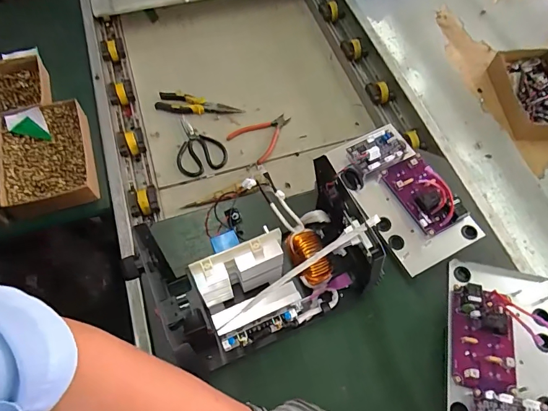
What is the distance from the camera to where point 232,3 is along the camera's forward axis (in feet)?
3.576

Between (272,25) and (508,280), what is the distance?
846mm

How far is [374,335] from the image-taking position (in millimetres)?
611

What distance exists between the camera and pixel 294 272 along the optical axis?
0.478 metres

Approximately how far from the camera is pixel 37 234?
3.912ft

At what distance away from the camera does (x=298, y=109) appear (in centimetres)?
94.3

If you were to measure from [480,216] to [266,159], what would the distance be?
1.425 feet

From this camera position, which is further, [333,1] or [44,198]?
[333,1]

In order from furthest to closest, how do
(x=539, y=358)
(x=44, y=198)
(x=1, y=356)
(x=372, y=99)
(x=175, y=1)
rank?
(x=175, y=1) → (x=372, y=99) → (x=44, y=198) → (x=539, y=358) → (x=1, y=356)

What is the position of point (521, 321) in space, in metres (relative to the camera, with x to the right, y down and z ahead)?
(0.355, 0.167, 0.571)

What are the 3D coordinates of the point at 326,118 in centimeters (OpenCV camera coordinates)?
(12.1, -19.9, 92.5)

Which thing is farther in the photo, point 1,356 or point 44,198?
point 44,198

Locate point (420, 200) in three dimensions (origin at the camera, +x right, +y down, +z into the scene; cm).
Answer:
(23.8, -0.8, 65.1)

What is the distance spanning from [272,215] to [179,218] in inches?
6.45

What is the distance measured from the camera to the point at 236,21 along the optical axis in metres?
1.097

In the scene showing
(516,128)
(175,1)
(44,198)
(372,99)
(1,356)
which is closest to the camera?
(1,356)

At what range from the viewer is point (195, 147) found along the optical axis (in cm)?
88.5

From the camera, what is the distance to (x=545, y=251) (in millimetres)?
699

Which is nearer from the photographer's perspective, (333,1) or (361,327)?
(361,327)

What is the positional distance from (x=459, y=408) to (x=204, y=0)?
1.067 metres

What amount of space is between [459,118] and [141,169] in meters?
0.672

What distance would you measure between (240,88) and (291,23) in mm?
221

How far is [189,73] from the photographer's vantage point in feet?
3.506
